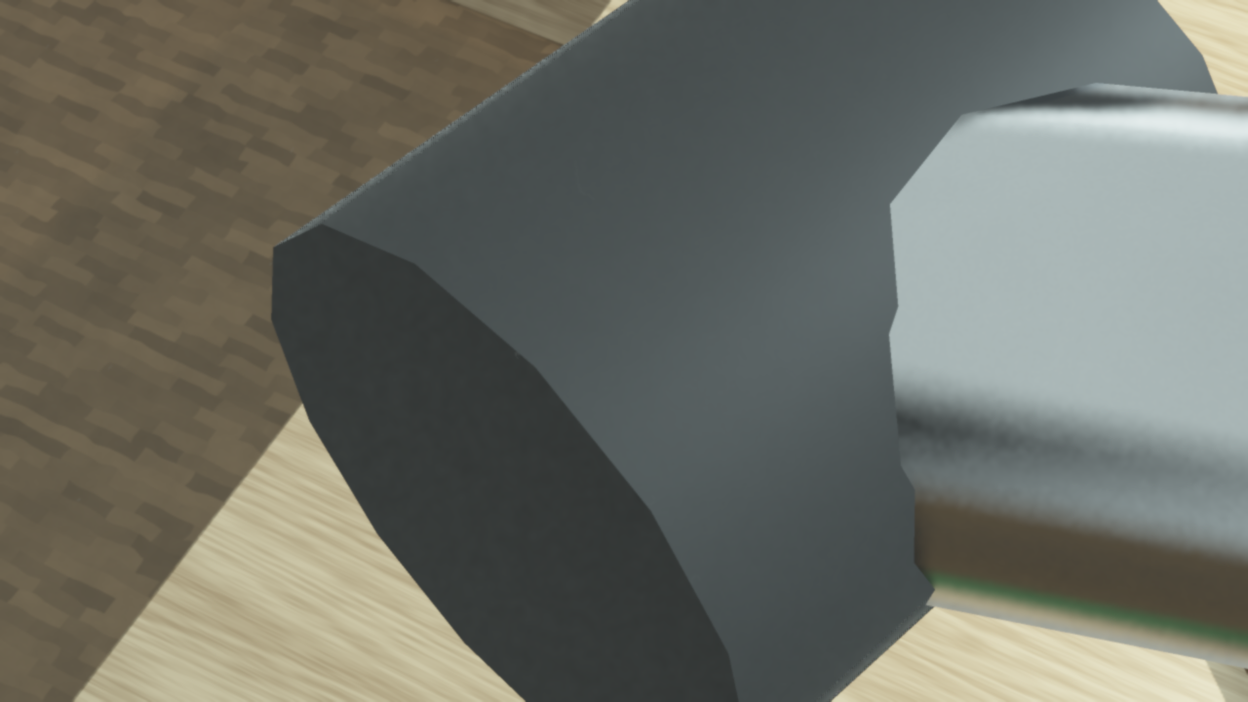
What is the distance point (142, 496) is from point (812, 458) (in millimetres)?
1658

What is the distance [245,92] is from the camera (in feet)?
7.139

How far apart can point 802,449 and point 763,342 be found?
15 millimetres

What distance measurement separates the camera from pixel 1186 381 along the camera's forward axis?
293 mm

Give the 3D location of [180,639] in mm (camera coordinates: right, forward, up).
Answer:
(-193, 999, -126)

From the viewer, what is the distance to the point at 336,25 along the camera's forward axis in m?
2.227

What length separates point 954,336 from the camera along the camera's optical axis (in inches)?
12.07

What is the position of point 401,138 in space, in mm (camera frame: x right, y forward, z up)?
(-208, 2138, 198)

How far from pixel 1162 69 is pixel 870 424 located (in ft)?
0.239

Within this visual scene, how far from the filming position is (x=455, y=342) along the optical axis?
308mm

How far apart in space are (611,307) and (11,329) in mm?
1795

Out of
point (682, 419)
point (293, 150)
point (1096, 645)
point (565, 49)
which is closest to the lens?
point (682, 419)

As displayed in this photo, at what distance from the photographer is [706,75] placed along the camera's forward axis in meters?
0.322

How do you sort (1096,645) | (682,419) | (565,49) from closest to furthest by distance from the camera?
(682,419) → (565,49) → (1096,645)

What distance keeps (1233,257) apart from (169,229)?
6.072 feet

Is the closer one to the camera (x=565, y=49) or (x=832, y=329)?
(x=832, y=329)

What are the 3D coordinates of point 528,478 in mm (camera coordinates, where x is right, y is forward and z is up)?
(-13, 318, -18)

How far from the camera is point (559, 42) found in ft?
7.228

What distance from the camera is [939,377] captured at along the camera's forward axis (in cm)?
30.8

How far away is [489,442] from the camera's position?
32.1 cm

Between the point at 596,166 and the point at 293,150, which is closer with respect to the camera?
the point at 596,166
